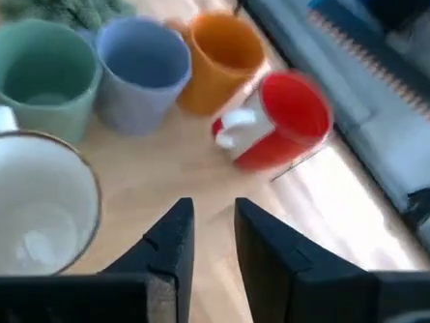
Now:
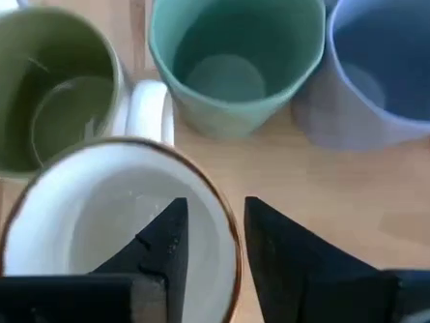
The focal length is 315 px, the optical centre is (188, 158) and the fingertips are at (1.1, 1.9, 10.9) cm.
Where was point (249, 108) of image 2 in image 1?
[73, 106]
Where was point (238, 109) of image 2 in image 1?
[67, 106]
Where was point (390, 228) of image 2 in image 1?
[186, 168]
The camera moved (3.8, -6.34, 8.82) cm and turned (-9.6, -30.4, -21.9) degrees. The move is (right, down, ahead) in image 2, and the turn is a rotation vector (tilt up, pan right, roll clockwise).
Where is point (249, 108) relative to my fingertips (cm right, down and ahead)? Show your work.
Match in image 1: (73, 106)
Lens distortion: small
Corrected for the turn = (73, 106) rotated by (9.6, 30.4, 21.9) degrees = (279, 44)
Parallax in y = 44 − 108 = -64 px
Pixels from centre = 44 − 158 = -114 px
Depth = (focal length × move down − pixels from centre × move ahead) ÷ parallax = (315 × (-6.34) − (-114) × 8.82) ÷ (-64) = (-1997.1 − (-1005.48)) ÷ (-64) = -991.62 ÷ (-64) = 15.5 cm
Right of the camera = (x − centre x) × depth ÷ focal length = (249 − 188) × 15.5 ÷ 315 = 3.0 cm
Down from the camera = (y − centre y) × depth ÷ focal length = (108 − 158) × 15.5 ÷ 315 = -2.5 cm
From the fingertips = (right, down, depth) − fingertips = (3.0, -2.5, 15.5) − (1.1, 1.9, 10.9) = (1.9, -4.4, 4.6) cm
Between the fingers? no
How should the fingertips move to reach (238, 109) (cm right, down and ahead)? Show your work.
Match in image 1: (67, 106)
Lens distortion: small
Corrected for the turn = (67, 106) rotated by (9.6, 30.4, 21.9) degrees = (274, 43)
Parallax in y = 43 − 109 = -66 px
Pixels from centre = 43 − 158 = -115 px
Depth = (focal length × move down − pixels from centre × move ahead) ÷ parallax = (315 × (-6.34) − (-115) × 8.82) ÷ (-66) = (-1997.1 − (-1014.3)) ÷ (-66) = -982.8 ÷ (-66) = 14.9 cm
Right of the camera = (x − centre x) × depth ÷ focal length = (238 − 188) × 14.9 ÷ 315 = 2.4 cm
Down from the camera = (y − centre y) × depth ÷ focal length = (109 − 158) × 14.9 ÷ 315 = -2.3 cm
From the fingertips = (right, down, depth) − fingertips = (2.4, -2.3, 14.9) − (1.1, 1.9, 10.9) = (1.3, -4.2, 4.0) cm
Between the fingers? no
